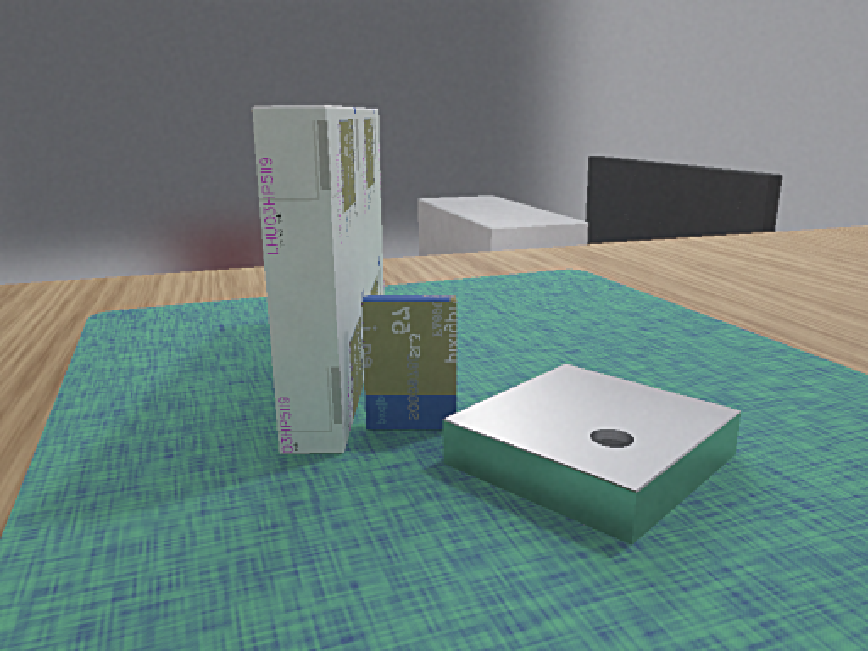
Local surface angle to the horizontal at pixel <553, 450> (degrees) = 1
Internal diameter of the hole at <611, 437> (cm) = 1.5
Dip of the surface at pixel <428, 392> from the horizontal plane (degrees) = 90
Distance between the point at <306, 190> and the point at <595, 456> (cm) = 13.0
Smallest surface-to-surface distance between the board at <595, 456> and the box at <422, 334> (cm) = 1.5
